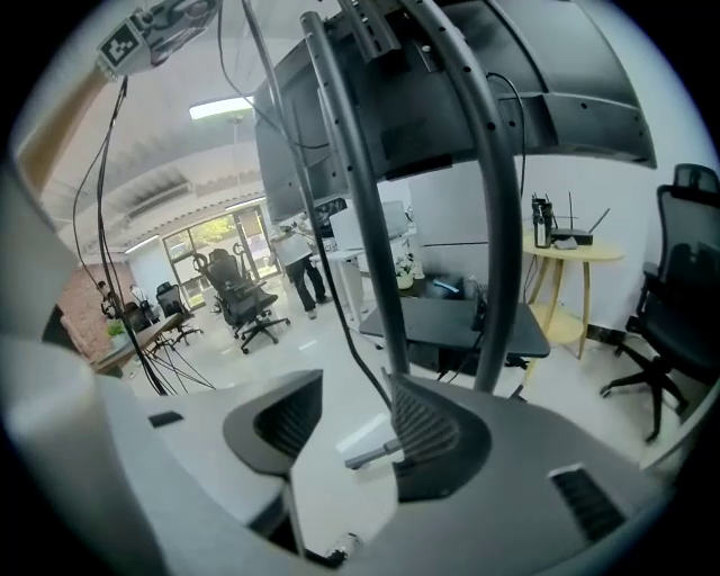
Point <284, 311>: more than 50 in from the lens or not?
Yep

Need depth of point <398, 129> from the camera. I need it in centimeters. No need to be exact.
26 cm

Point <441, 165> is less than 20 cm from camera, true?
Nope

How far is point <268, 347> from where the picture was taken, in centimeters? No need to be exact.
166 cm

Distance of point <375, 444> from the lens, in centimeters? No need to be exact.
64 cm

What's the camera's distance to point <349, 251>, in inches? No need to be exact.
43 in

